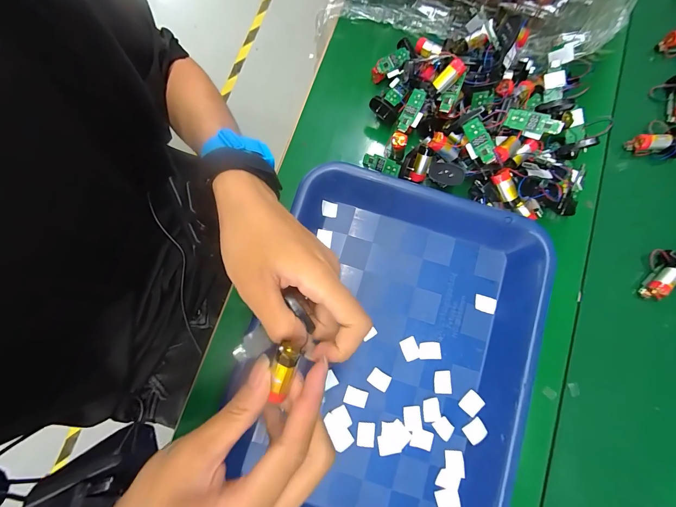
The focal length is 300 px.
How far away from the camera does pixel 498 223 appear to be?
11.47 inches

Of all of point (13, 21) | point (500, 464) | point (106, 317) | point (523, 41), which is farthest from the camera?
point (523, 41)

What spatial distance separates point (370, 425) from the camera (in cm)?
28.3

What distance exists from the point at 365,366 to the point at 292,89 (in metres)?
1.45

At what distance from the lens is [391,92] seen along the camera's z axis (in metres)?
0.32

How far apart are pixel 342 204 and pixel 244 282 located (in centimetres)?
15.8

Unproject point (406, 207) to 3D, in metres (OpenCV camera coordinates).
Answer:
(0.070, -0.047, 0.306)

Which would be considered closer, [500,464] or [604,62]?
[500,464]

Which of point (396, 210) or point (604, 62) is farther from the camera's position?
point (604, 62)

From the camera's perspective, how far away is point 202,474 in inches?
6.28

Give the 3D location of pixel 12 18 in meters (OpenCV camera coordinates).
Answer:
(-0.172, -0.125, 0.160)

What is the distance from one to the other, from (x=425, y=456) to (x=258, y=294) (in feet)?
0.74

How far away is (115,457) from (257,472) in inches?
3.92

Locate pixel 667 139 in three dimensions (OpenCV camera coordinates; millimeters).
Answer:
(357, -124, 326)

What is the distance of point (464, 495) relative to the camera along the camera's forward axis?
26.8 cm

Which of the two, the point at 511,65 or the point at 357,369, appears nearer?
the point at 357,369

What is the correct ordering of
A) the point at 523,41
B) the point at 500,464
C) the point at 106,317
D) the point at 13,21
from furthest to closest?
1. the point at 523,41
2. the point at 106,317
3. the point at 500,464
4. the point at 13,21

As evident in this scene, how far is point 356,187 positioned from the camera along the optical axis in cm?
30.4

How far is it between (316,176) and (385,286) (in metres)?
0.13

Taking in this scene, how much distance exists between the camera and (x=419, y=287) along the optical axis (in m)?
0.31

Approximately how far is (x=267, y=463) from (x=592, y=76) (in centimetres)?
51.6

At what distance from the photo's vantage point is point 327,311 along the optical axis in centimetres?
21.4

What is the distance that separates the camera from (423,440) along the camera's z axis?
0.28m
